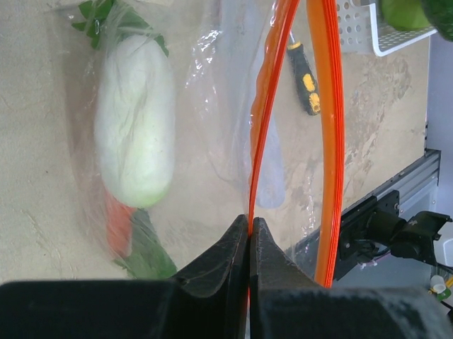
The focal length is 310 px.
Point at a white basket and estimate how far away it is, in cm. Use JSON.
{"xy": [368, 37], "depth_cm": 38.7}
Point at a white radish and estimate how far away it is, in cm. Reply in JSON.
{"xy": [134, 119], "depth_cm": 21.9}
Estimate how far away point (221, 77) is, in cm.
35.5
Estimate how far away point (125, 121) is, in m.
0.219
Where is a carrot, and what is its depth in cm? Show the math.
Position in the image: (120, 212)
Endpoints: (107, 224), (131, 226)
Span in the image = √((131 - 107)² + (226 - 224)²) = 24 px
Real span ≈ 2.4 cm
Distance = focal length · real span / span in the image = 310 · 2.4 / 24 = 31.0 cm
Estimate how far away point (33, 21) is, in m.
0.243
